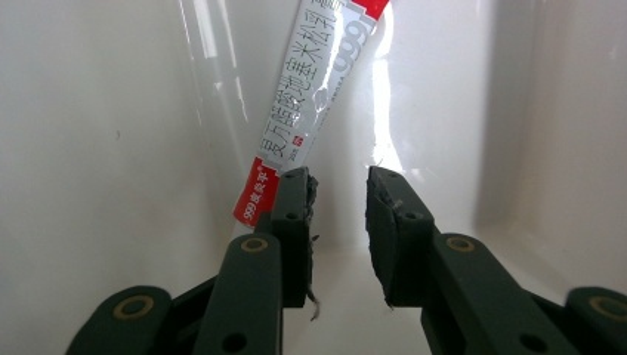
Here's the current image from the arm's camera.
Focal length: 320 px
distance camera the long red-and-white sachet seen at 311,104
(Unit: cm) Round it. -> 11 centimeters
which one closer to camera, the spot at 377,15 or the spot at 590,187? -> the spot at 377,15
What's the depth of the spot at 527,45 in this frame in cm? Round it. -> 14 centimeters
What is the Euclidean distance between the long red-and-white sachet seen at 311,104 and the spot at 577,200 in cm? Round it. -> 15 centimeters
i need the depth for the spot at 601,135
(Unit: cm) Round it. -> 15 centimeters
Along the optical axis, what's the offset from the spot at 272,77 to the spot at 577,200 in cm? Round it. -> 3 centimeters
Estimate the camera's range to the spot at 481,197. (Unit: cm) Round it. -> 16 centimeters
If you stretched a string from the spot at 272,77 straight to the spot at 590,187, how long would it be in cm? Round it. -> 17 centimeters
